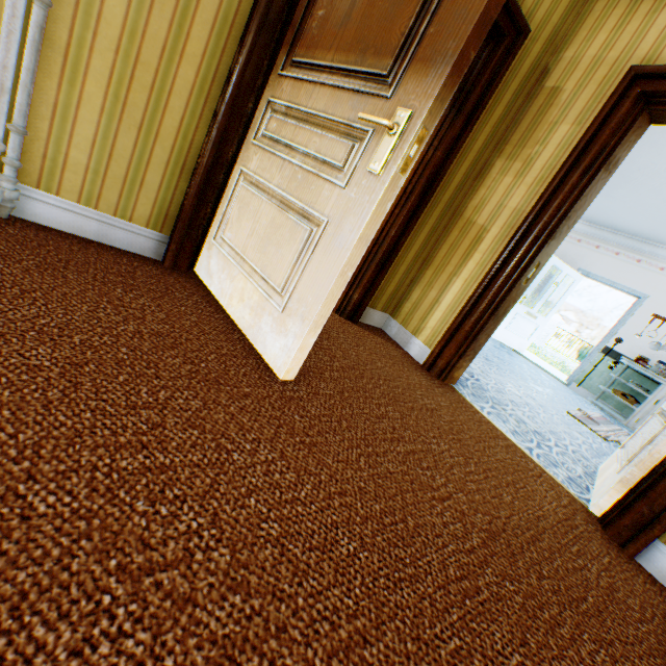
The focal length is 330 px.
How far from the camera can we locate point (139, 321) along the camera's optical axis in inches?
54.7

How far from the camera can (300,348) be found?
150 cm

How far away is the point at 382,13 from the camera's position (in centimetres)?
134

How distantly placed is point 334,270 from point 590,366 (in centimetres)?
781

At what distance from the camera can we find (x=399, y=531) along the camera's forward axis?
1.09m

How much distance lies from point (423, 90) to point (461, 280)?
1856 mm

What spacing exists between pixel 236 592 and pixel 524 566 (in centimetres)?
113

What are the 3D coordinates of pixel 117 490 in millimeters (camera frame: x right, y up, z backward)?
(-495, -361, -763)

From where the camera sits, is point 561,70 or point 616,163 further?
point 561,70

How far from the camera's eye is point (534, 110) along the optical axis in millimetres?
2639

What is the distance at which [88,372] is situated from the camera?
40.2 inches

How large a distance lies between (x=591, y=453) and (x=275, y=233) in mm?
3642

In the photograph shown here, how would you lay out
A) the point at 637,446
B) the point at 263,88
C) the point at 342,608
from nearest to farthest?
the point at 342,608, the point at 263,88, the point at 637,446

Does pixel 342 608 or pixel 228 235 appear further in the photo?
pixel 228 235

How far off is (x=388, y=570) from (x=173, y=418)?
0.77m

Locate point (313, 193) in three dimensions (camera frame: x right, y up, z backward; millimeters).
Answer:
(-88, 639, -1521)

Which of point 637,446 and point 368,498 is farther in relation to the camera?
point 637,446

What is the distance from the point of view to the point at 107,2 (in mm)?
1419

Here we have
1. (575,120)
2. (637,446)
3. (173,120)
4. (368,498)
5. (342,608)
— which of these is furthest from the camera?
(575,120)

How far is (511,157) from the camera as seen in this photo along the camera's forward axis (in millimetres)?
2707

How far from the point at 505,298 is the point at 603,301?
75.2 meters

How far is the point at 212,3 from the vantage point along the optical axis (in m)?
1.57

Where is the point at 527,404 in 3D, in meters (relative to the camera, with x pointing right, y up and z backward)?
(2.17, -0.80, -3.72)
